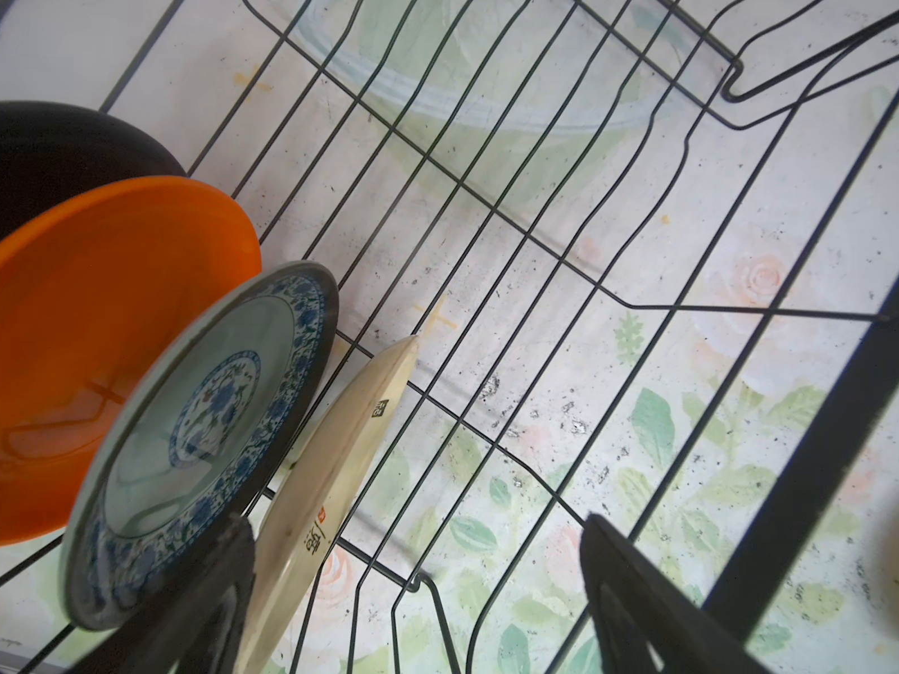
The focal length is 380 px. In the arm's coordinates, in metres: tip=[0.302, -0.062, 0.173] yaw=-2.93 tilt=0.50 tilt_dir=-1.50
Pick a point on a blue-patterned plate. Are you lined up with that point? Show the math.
Blue-patterned plate: at (199, 438)
Spot straight below the gripper: (398, 414)
Error right in the picture ≈ -0.089 m
Error up in the picture ≈ 0.008 m (measured in the arm's xy plane; from this camera angle, the point appears below the landing spot)
Picture right, in the arm's axes = (cos(yaw), sin(yaw)) = (cos(-2.93), sin(-2.93)) = (-0.978, -0.210)
Picture up, in the arm's axes = (-sin(yaw), cos(yaw)) = (0.210, -0.978)
Move = error right × picture right + error up × picture up = -0.089 × (-0.978, -0.210) + 0.008 × (0.210, -0.978) = (0.089, 0.011) m
Target = tip + move = (0.302, -0.062) + (0.089, 0.011) = (0.391, -0.051) m
Length of the move = √(0.089² + 0.011²) = 0.090 m
Lined up (within 0.02 m)? 0.090 ≥ 0.02, so no
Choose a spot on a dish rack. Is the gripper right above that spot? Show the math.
Dish rack: at (764, 85)
Spot straight below the gripper: (398, 414)
Error right in the picture ≈ 0.266 m
Error up in the picture ≈ 0.217 m
Picture right, in the arm's axes = (cos(yaw), sin(yaw)) = (cos(-2.93), sin(-2.93)) = (-0.978, -0.210)
Picture up, in the arm's axes = (-sin(yaw), cos(yaw)) = (0.210, -0.978)
Move = error right × picture right + error up × picture up = 0.266 × (-0.978, -0.210) + 0.217 × (0.210, -0.978) = (-0.215, -0.268) m
Target = tip + move = (0.302, -0.062) + (-0.215, -0.268) = (0.087, -0.330) m
Length of the move = √((-0.215)² + (-0.268)²) = 0.344 m
Lined up (within 0.02 m)? 0.344 ≥ 0.02, so no
